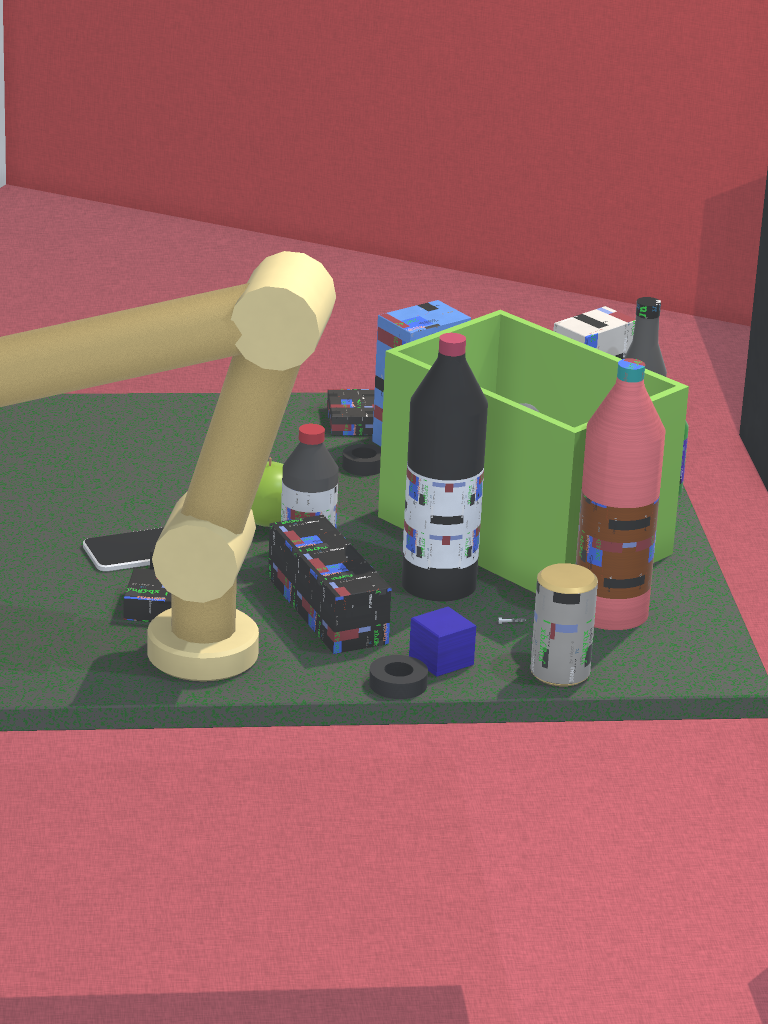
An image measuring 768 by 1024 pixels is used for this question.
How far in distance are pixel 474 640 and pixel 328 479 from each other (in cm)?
29.4

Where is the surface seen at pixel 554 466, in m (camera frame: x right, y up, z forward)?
(0.193, 0.052, 3.266)

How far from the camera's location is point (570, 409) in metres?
3.491

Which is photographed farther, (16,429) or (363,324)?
(363,324)

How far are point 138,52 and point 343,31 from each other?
538 millimetres

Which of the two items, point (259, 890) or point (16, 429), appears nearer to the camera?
point (16, 429)

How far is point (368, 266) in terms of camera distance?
6.704 metres

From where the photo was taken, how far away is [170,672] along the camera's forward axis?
3.137 meters

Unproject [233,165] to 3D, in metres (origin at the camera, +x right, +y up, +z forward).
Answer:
(-0.356, 0.821, 6.824)

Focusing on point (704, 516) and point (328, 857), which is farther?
point (704, 516)

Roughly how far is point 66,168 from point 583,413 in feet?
12.277

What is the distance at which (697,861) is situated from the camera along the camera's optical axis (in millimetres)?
4510

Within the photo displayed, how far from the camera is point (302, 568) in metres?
3.248

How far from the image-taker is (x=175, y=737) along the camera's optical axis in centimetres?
477.9

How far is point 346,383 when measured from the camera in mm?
6100

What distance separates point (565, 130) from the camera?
21.185 feet

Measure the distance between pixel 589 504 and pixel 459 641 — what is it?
0.221m

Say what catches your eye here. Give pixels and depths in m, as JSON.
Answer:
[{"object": "cube", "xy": [442, 641], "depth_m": 3.147}]
